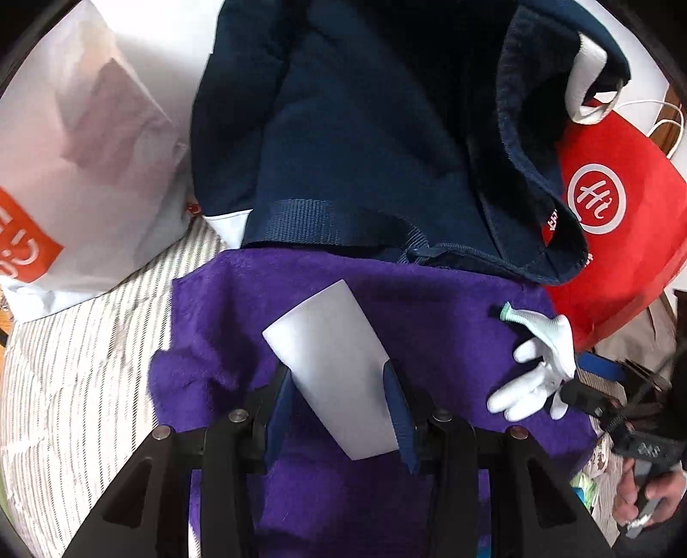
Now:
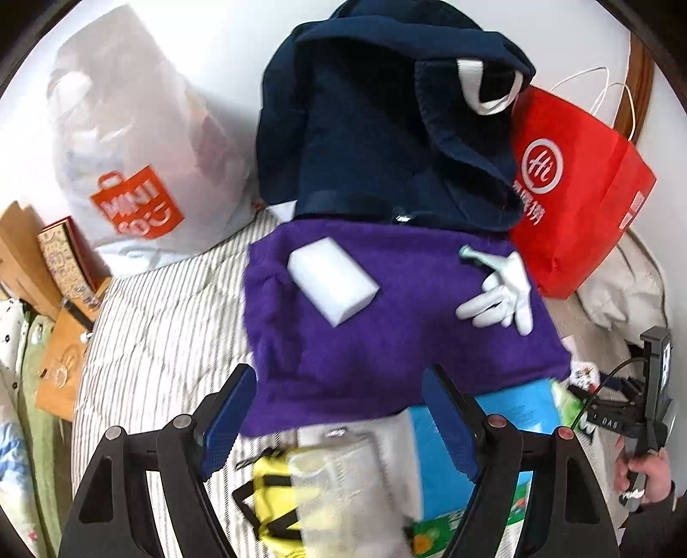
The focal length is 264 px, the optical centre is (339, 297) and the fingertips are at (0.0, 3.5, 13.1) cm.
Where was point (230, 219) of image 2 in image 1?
[146, 235]
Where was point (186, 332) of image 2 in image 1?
[90, 433]
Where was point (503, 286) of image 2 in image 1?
[545, 363]
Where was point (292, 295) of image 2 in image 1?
[239, 393]
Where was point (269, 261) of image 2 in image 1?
[197, 331]
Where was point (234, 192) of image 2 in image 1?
[152, 190]
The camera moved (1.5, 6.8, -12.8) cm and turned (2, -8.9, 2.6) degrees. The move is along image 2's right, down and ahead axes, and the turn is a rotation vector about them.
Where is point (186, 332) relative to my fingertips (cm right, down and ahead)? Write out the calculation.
Same point in image 1: (90, 433)
Lens distortion: too large to triangulate
Estimated depth ≈ 25.0 cm
Right of the camera ≈ -16.6 cm
Down from the camera ≈ 3.7 cm
Offset = (right, down, depth) − fingertips = (-16.6, 3.7, 25.0) − (0.0, 3.5, 13.1) = (-16.6, 0.2, 11.9) cm
Between the fingers? no
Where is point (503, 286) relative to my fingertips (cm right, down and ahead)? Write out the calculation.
Same point in image 1: (545, 363)
Lens distortion: too large to triangulate
Estimated depth ≈ 26.6 cm
Right of the camera ≈ 19.2 cm
Down from the camera ≈ -1.3 cm
Offset = (right, down, depth) − fingertips = (19.2, -1.3, 26.6) − (0.0, 3.5, 13.1) = (19.2, -4.8, 13.5) cm
Between the fingers? no
